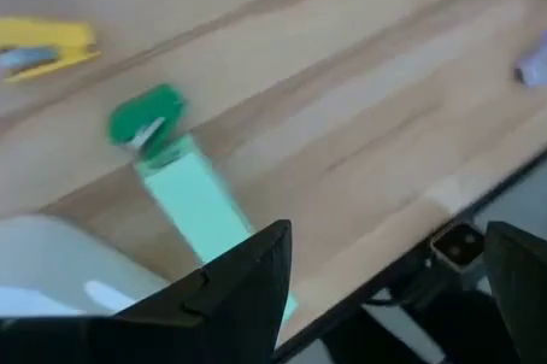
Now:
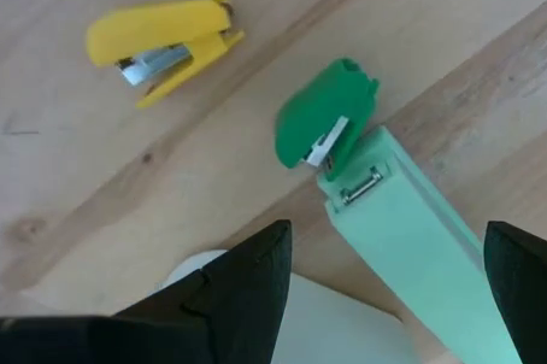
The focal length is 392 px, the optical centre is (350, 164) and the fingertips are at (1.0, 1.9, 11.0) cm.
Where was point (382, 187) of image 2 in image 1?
[181, 159]
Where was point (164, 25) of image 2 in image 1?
[48, 31]
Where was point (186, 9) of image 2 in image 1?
[64, 27]
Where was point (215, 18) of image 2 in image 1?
[85, 36]
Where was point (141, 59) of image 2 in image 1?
[20, 49]
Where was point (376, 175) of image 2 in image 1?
[178, 154]
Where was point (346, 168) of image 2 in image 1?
[157, 155]
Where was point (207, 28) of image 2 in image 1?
[78, 41]
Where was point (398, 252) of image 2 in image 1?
[188, 203]
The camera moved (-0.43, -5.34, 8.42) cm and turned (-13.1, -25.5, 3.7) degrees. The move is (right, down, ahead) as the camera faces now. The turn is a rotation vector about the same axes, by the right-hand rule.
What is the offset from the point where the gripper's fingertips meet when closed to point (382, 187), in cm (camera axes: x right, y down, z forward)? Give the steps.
In image 1: (181, 159)
Lens distortion: small
Without the rotation = (181, 159) rotated by (13.1, 25.5, -3.7) degrees = (361, 75)
Parallax in y = 75 - 187 = -112 px
Pixels from centre = 75 - 164 = -89 px
Depth = (focal length * move down - pixels from centre * move ahead) / parallax = (392 * (-5.34) - (-89) * 8.42) / (-112) = (-2093.28 - (-749.38)) / (-112) = -1343.9 / (-112) = 12.0 cm
Right of the camera = (x - centre x) * depth / focal length = (382 - 350) * 12.0 / 392 = 1.0 cm
Down from the camera = (y - centre y) * depth / focal length = (187 - 164) * 12.0 / 392 = 0.7 cm
From the fingertips = (right, down, depth) - fingertips = (1.0, 0.7, 12.0) - (1.0, 1.9, 11.0) = (0.0, -1.2, 1.0) cm
Between the fingers? maybe
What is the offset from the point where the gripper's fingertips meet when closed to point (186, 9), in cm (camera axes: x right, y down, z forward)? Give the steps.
In image 1: (64, 27)
Lens distortion: small
Without the rotation = (64, 27) rotated by (13.1, 25.5, -3.7) degrees = (253, -33)
Parallax in x = 253 - 186 = 67 px
Pixels from centre = 253 - 350 = -97 px
Depth = (focal length * move right - pixels from centre * move ahead) / parallax = (392 * (-0.43) - (-97) * 8.42) / 67 = (-168.56 - (-816.74)) / 67 = 648.18 / 67 = 9.7 cm
Right of the camera = (x - centre x) * depth / focal length = (186 - 350) * 9.7 / 392 = -4.1 cm
Down from the camera = (y - centre y) * depth / focal length = (9 - 164) * 9.7 / 392 = -3.8 cm
From the fingertips = (right, down, depth) - fingertips = (-4.1, -3.8, 9.7) - (1.0, 1.9, 11.0) = (-5.1, -5.7, -1.3) cm
Between the fingers? no
